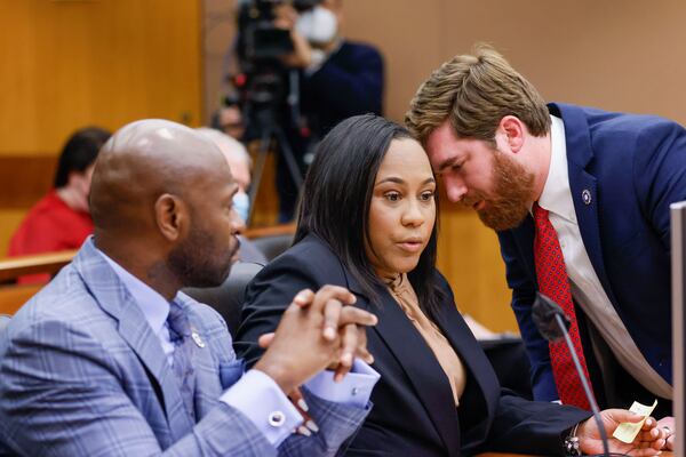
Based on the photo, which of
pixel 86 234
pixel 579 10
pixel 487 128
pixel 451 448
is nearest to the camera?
pixel 451 448

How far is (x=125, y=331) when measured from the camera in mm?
2947

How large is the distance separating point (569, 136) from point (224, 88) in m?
9.81

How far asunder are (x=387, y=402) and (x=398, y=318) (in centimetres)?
27

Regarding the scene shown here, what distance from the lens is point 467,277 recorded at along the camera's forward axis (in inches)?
497

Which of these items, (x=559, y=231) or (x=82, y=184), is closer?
(x=559, y=231)

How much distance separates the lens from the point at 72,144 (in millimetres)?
9594

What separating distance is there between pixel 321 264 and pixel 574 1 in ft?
26.5

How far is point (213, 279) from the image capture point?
3.07m

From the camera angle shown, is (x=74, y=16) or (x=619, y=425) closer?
(x=619, y=425)

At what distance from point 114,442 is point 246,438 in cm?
22

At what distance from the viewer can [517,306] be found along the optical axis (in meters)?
5.54

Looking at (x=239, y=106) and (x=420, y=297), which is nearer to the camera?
(x=420, y=297)

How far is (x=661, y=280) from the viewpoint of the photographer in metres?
4.83

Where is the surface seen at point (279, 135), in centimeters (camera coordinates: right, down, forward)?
(-38, -56, 1254)

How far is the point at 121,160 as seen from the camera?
9.73 feet

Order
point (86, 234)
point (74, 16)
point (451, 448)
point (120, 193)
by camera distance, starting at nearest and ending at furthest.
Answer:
point (120, 193)
point (451, 448)
point (86, 234)
point (74, 16)

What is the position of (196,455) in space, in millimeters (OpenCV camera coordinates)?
(-199, 307, 2812)

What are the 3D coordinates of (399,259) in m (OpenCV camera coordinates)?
(0.11, 0.06, 4.18)

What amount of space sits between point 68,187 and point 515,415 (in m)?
5.44

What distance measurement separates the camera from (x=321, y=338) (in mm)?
2959

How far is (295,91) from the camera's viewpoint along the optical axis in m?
12.2

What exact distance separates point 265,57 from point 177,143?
894cm
